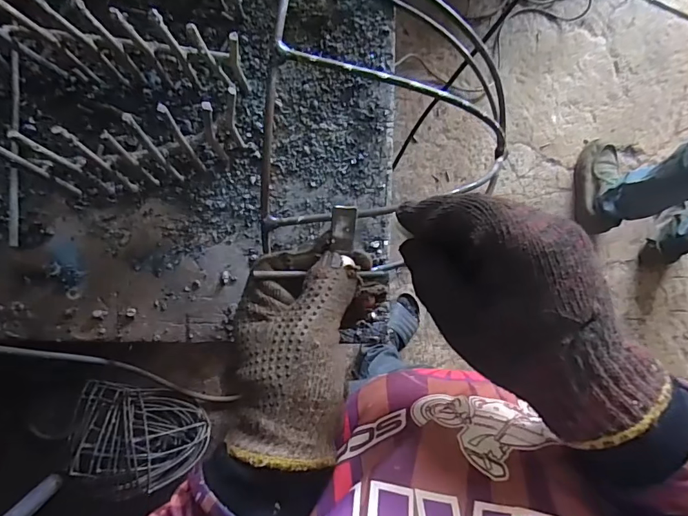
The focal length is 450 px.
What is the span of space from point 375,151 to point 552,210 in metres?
1.182

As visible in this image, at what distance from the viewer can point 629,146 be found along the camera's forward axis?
56.96 inches

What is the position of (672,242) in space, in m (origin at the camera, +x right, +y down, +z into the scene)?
(0.976, -0.047, 1.326)

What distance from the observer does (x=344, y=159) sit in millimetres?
365

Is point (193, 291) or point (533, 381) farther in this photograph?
point (193, 291)

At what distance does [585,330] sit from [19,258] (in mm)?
374

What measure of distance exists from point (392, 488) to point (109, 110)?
1.079 feet

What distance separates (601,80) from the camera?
1418mm

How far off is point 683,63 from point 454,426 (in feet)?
5.837

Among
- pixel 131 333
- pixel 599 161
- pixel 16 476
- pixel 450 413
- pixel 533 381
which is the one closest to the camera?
pixel 533 381

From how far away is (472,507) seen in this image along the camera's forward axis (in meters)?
0.237

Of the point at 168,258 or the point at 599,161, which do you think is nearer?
the point at 168,258

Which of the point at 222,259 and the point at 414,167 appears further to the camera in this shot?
the point at 414,167

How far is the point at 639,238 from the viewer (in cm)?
138.2

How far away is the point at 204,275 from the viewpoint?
0.342 meters

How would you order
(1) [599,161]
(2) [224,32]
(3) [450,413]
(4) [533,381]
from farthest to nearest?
(1) [599,161] → (2) [224,32] → (3) [450,413] → (4) [533,381]

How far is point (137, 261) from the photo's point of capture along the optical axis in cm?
33.9

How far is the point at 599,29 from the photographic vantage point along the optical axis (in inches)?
56.66

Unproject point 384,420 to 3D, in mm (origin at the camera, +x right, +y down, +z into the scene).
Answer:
(28, 109, 300)

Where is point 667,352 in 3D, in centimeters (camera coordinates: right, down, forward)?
(102.1, 29.9, 140.9)

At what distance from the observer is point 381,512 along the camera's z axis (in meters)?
0.228

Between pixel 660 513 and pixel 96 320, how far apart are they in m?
0.371

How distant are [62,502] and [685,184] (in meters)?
1.660
